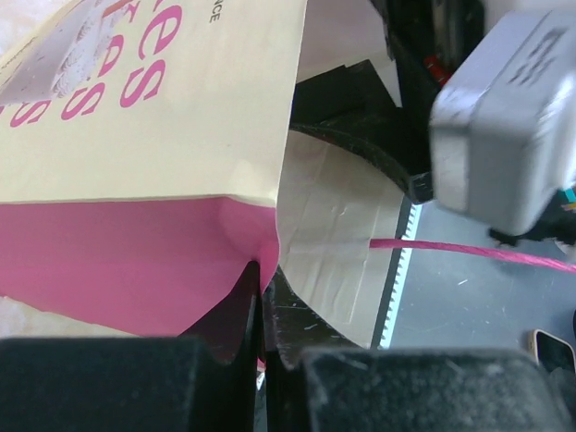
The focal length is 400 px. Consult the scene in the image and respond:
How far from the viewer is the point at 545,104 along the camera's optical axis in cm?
8.4

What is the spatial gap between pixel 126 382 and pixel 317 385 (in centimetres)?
1.5

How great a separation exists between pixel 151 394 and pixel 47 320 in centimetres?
31.7

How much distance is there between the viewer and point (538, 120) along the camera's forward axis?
0.273 ft

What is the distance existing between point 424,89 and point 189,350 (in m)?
0.147

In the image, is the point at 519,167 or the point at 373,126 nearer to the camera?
the point at 519,167

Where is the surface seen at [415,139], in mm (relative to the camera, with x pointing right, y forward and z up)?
(57, 184, 34)

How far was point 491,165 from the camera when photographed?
0.094 m

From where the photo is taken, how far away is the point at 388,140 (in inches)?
7.39

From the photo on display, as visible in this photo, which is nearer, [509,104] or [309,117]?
[509,104]

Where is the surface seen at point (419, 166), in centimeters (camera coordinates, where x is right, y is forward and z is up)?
(5.6, 17.5, 2.1)

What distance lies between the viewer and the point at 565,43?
9.0 cm

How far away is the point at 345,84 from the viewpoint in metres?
0.221

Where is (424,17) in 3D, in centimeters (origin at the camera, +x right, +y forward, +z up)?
(5.2, 15.5, 7.6)

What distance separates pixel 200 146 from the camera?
0.398 ft

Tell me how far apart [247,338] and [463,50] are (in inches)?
4.74

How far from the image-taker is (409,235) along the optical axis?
1.612ft

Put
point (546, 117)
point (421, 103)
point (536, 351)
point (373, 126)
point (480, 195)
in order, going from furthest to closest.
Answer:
1. point (536, 351)
2. point (373, 126)
3. point (421, 103)
4. point (480, 195)
5. point (546, 117)

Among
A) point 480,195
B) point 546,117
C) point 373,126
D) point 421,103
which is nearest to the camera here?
point 546,117

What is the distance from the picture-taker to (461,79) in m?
0.096

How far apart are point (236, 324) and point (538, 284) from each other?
0.611 meters

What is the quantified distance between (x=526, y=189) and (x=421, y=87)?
0.253 feet

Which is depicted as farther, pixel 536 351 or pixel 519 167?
pixel 536 351
